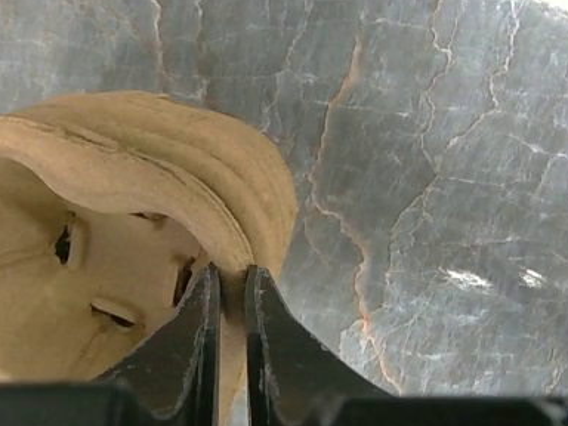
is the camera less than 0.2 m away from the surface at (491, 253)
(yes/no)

No

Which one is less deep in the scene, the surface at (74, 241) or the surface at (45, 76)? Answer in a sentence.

The surface at (74, 241) is closer to the camera.

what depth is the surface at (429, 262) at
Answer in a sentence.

It's 0.288 m away.

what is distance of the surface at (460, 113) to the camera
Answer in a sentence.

I'd say 0.272 m.

